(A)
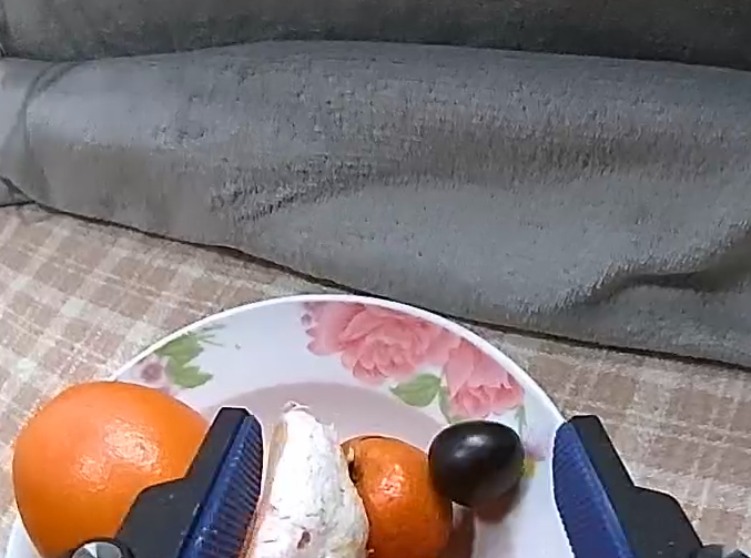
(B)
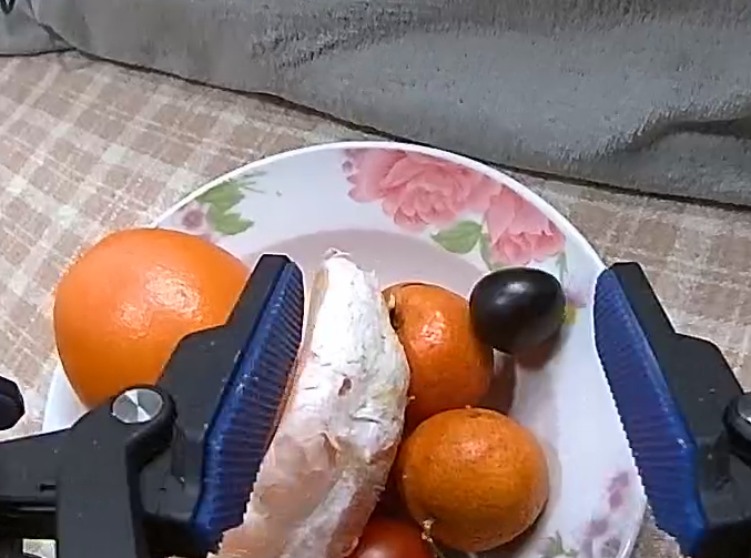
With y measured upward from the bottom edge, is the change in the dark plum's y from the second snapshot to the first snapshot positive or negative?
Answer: Negative.
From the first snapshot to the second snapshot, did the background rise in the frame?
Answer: Yes.
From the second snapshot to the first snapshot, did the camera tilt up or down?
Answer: Up.
